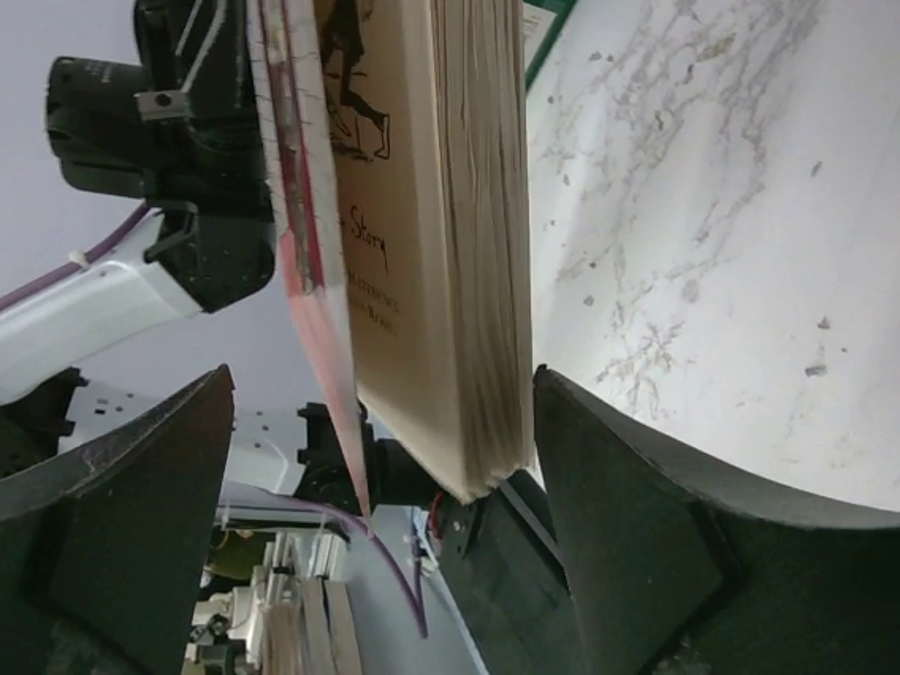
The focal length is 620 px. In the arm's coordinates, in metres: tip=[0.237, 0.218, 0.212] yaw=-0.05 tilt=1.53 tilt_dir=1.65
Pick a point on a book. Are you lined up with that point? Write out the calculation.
Book: at (409, 61)
Going straight down, the gripper lands at: (414, 387)
Offset right in the image ≈ 0.059 m
Offset up in the image ≈ 0.040 m
Image right, in the arm's axes = (cos(yaw), sin(yaw)) = (cos(-0.05), sin(-0.05)) = (0.999, -0.050)
Image up, in the arm's axes = (-sin(yaw), cos(yaw)) = (0.050, 0.999)
Move = offset right × image right + offset up × image up = 0.059 × (0.999, -0.050) + 0.040 × (0.050, 0.999) = (0.061, 0.037) m
Goal = tip + move = (0.237, 0.218) + (0.061, 0.037) = (0.298, 0.255) m
Length of the move = √(0.061² + 0.037²) = 0.071 m
Lined up (within 0.02 m)? 0.071 ≥ 0.02, so no
